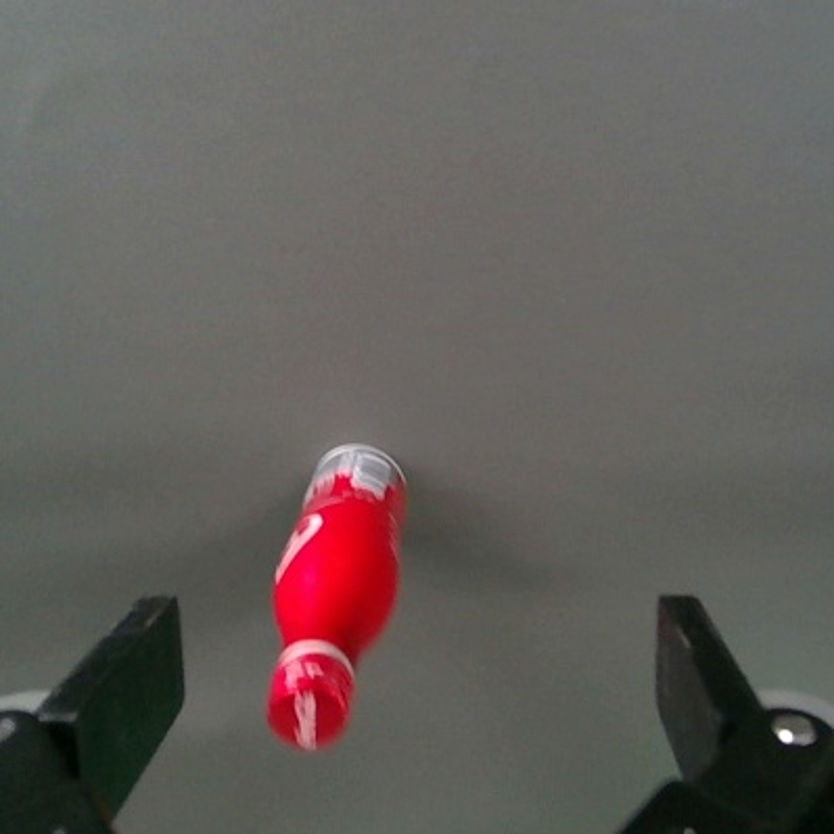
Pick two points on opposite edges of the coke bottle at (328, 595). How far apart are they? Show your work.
Actual size ≈ 5.1 cm
Edges: (276, 575), (388, 619)
Apparent size = √((388 - 276)² + (619 - 575)²) = 120 px
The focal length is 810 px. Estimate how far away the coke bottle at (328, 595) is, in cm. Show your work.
Distance = focal length · actual size / apparent size = 810 · 5.1 / 120 = 34.4 cm
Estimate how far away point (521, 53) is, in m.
0.40
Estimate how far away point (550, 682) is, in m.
0.50
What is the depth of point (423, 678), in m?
0.49
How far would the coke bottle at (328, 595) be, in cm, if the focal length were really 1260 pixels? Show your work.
Distance = focal length · actual size / apparent size = 1260 · 5.1 / 120 = 53.5 cm
